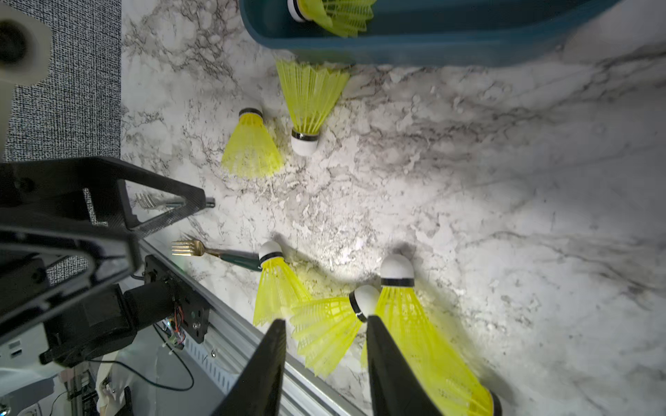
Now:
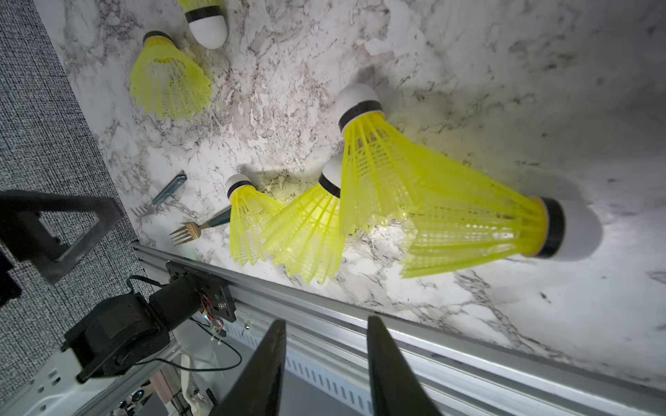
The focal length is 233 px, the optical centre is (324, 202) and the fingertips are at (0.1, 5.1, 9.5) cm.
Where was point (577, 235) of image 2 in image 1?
out of view
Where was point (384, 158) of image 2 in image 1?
[410, 326]
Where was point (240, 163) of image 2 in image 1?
[277, 231]
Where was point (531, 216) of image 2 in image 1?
[481, 406]
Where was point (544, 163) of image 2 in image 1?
[499, 368]
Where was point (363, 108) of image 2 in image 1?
[405, 283]
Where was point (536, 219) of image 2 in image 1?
[485, 409]
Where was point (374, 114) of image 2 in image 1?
[410, 290]
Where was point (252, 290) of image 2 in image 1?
[231, 323]
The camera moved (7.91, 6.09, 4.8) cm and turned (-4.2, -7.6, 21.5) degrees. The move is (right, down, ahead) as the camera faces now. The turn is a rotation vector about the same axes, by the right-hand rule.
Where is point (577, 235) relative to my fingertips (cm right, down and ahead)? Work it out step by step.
Same point in image 1: out of view, so can't triangulate
Depth by eye ≈ 9.5 cm
Right of the camera = (x − centre x) × depth / focal length = (577 − 324) × 9.5 / 233 = 10.3 cm
Down from the camera = (y − centre y) × depth / focal length = (235 − 202) × 9.5 / 233 = 1.3 cm
Offset = (right, down, depth) − fingertips = (10.3, 1.3, 9.5) − (0.1, 5.1, 9.5) = (10.2, -3.8, 0.0) cm
Between the fingers? no
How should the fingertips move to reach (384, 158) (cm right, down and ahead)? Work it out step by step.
Same point in image 1: (410, 326)
Lens distortion: small, but non-square pixels can throw off triangulation
Depth by eye ≈ 10.9 cm
Right of the camera ≈ 2.8 cm
Down from the camera ≈ -1.9 cm
Offset = (right, down, depth) − fingertips = (2.8, -1.9, 10.9) − (0.1, 5.1, 9.5) = (2.7, -7.0, 1.4) cm
Between the fingers? no
